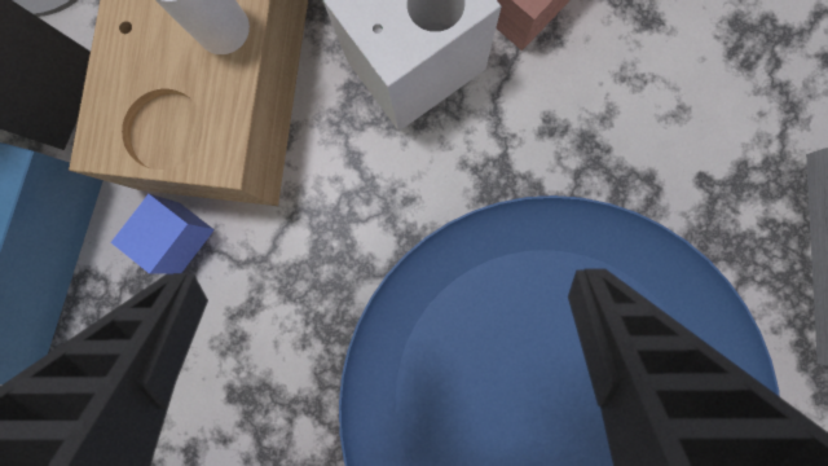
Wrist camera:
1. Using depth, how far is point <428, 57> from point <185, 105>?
137 millimetres.
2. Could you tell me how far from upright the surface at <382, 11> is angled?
90°.
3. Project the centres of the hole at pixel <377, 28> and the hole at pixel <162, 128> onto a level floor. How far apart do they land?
126 millimetres.
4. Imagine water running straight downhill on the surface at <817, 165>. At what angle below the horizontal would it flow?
90°.
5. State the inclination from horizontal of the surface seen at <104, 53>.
0°.
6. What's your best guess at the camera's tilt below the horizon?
84°.
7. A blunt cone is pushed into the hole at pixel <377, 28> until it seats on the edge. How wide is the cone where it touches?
5 millimetres.
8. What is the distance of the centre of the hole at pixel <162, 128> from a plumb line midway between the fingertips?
156 millimetres.
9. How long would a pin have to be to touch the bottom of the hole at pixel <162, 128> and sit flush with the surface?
7 millimetres.
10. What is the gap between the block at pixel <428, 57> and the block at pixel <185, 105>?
32 millimetres.
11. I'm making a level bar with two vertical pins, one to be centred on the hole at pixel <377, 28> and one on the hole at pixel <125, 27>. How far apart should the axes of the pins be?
141 millimetres.
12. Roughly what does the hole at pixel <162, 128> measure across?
44 millimetres.
